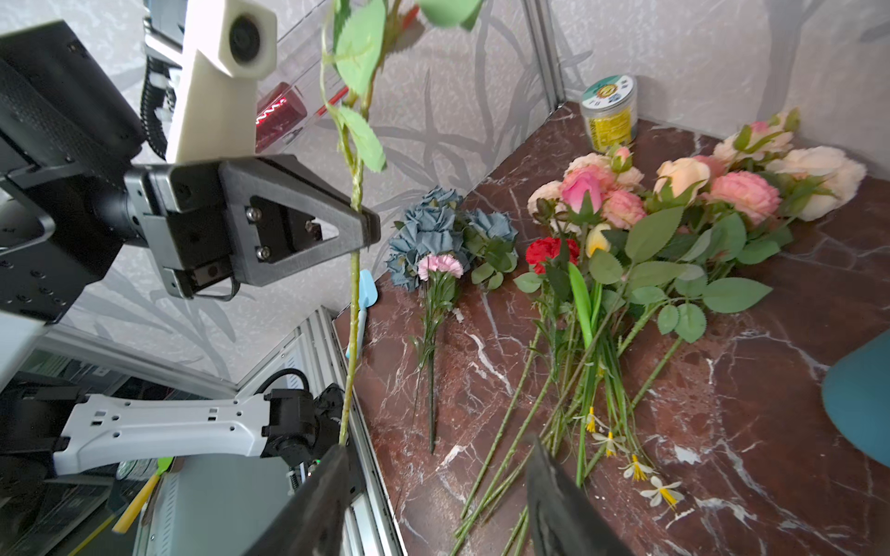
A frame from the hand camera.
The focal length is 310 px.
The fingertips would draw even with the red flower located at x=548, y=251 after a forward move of 13.5 inches.
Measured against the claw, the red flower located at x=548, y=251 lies right.
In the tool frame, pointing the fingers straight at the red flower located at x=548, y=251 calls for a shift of 6.1 inches right and 2.8 inches down.
